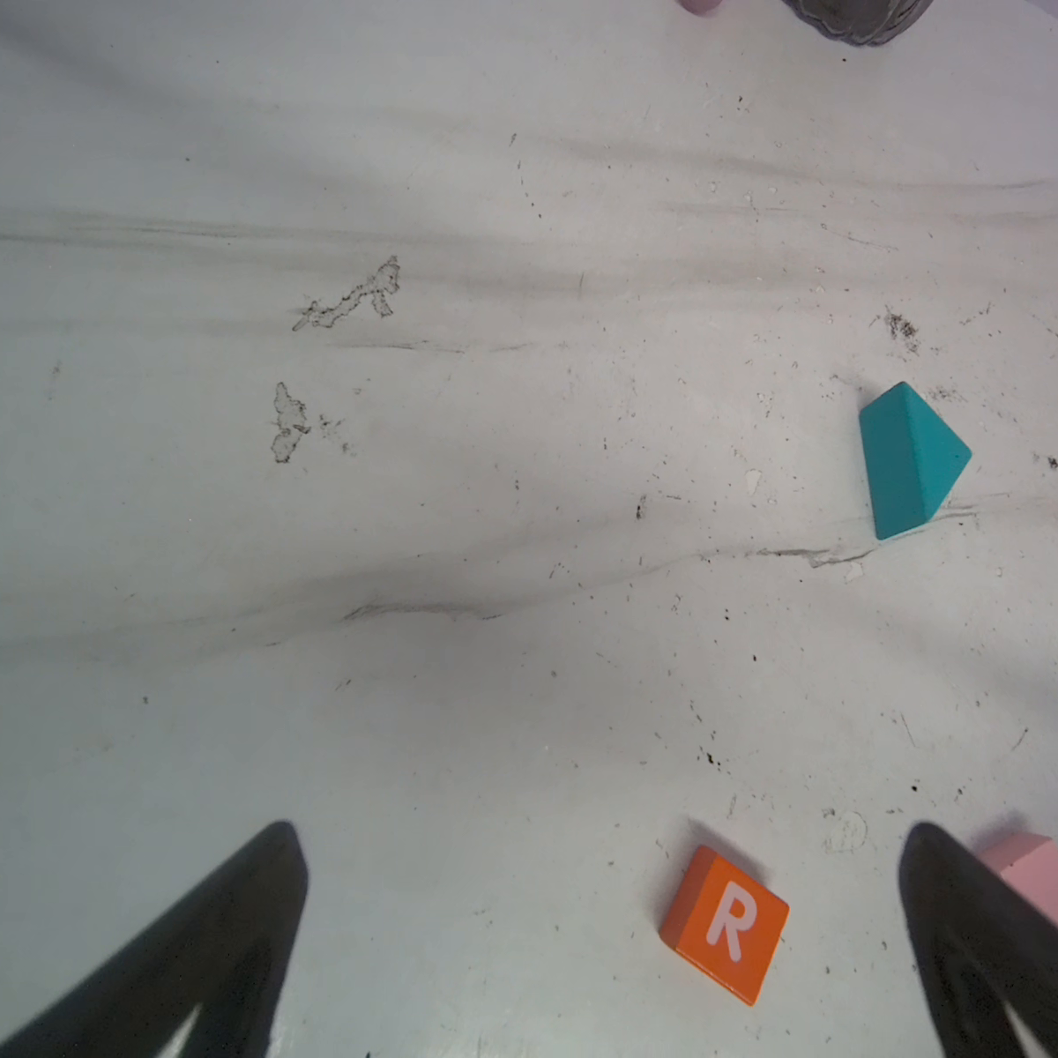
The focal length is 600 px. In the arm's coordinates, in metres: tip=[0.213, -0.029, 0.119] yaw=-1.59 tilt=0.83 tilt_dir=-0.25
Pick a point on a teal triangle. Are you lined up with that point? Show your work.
Teal triangle: pixel (908, 459)
Spot straight below the gripper: (522, 806)
Error right in the picture ~ 0.149 m
Error up in the picture ~ 0.118 m
Picture right, in the arm's axes = (cos(yaw), sin(yaw)) = (cos(-1.59), sin(-1.59)) = (-0.019, -1.000)
Picture up, in the arm's axes = (-sin(yaw), cos(yaw)) = (1.000, -0.019)
Move = error right * picture right + error up * picture up = 0.149 * (-0.019, -1.000) + 0.118 * (1.000, -0.019) = (0.115, -0.151) m
New position = tip + move = (0.213, -0.029) + (0.115, -0.151) = (0.328, -0.180) m
Distance to move = sqrt(0.115**2 + (-0.151)**2) = 0.190 m
Lined up (within 0.02 m)? 0.190 >= 0.02, so no
